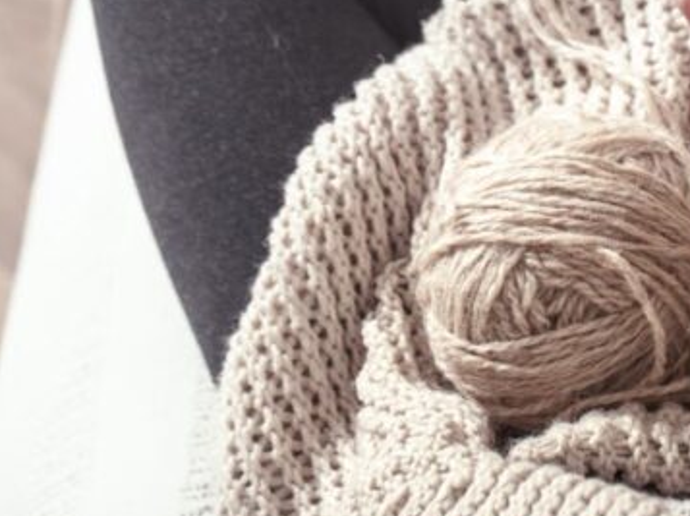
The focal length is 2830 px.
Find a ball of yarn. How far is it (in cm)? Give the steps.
Pixel: (569, 269)
Endpoints: (489, 412), (652, 128)
Size in pixels = √((652 − 489)² + (412 − 128)²) = 327 px
True size ≈ 12.4 cm
Distance = focal length × true size / size in pixels = 2830 × 12.4 / 327 = 107.3 cm
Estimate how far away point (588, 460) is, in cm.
104.6
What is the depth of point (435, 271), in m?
1.075
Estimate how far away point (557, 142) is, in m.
1.080
